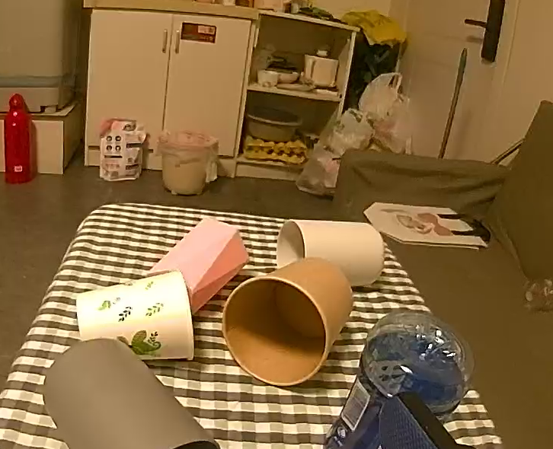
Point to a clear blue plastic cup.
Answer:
[423,356]

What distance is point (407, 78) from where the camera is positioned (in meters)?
2.243

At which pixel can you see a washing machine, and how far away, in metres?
(20, 17), 1.592 metres

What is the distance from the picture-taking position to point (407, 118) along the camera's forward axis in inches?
85.47

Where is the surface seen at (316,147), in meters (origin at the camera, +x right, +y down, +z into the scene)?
(0.205, -0.384, 2.321)

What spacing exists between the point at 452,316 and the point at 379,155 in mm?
595

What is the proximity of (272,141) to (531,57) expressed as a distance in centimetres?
129.7

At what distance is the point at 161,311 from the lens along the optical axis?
12.61 inches

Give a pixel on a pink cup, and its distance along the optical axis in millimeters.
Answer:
(204, 260), 411 millimeters

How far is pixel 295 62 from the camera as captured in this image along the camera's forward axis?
2288 millimetres

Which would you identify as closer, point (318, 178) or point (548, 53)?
point (548, 53)

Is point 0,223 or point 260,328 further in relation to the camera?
point 0,223

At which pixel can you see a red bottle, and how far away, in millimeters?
(15, 139), 1712 millimeters

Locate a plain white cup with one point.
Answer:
(331, 248)

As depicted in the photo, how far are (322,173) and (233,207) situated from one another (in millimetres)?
507

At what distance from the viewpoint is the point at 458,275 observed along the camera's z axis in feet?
3.460

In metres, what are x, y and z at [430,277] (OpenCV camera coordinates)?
(0.353, 0.113, 1.020)

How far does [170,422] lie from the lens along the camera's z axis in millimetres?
222

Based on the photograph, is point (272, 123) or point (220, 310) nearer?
point (220, 310)

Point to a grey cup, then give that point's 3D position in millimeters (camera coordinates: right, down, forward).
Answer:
(129, 441), at (-70, 107, 206)

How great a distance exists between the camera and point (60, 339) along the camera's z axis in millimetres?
345

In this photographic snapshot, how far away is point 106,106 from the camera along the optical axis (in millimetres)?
1962

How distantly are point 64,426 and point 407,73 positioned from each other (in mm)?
2348
